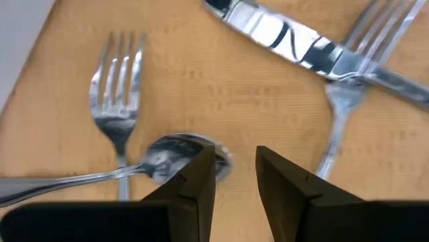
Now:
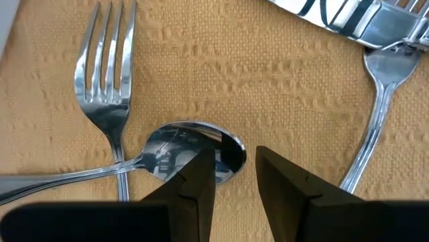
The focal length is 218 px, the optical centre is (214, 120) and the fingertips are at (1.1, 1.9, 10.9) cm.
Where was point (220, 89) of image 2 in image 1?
[211, 107]
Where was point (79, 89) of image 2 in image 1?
[92, 102]
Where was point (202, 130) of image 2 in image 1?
[197, 140]
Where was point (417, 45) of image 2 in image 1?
[364, 79]
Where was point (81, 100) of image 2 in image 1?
[93, 112]
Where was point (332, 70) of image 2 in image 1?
[302, 95]
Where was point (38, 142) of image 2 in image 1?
[48, 148]
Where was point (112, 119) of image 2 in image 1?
[120, 129]
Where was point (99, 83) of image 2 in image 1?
[110, 97]
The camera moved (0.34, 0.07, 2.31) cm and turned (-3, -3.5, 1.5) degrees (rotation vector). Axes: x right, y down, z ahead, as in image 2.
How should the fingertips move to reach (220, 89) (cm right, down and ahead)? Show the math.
Same point in image 1: (211, 107)
Lens distortion: small
Corrected for the turn = (211, 107) rotated by (3, 3.5, -1.5) degrees = (224, 95)
Shift in y = 95 − 89 = 6 px, too small to triangulate
Estimated depth ≈ 11.4 cm
Right of the camera = (x − centre x) × depth / focal length = (220 − 214) × 11.4 / 218 = 0.3 cm
Down from the camera = (y − centre y) × depth / focal length = (89 − 120) × 11.4 / 218 = -1.6 cm
Offset = (right, down, depth) − fingertips = (0.3, -1.6, 11.4) − (1.1, 1.9, 10.9) = (-0.8, -3.5, 0.5) cm
Between the fingers? no
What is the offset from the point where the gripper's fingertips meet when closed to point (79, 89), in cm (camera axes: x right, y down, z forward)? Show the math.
Same point in image 1: (92, 102)
Lens distortion: small
Corrected for the turn = (92, 102) rotated by (3, 3.5, -1.5) degrees = (108, 94)
Shift in x = 108 − 79 = 29 px
Pixels from centre = 108 − 214 = -106 px
Depth = (focal length × move right − pixels from centre × move ahead) / shift = (218 × 0.34 − (-106) × 2.31) / 29 = (74.12 − (-244.86)) / 29 = 318.98 / 29 = 11.0 cm
Right of the camera = (x − centre x) × depth / focal length = (79 − 214) × 11.0 / 218 = -6.8 cm
Down from the camera = (y − centre y) × depth / focal length = (89 − 120) × 11.0 / 218 = -1.6 cm
Offset = (right, down, depth) − fingertips = (-6.8, -1.6, 11.0) − (1.1, 1.9, 10.9) = (-7.9, -3.5, 0.1) cm
Between the fingers? no
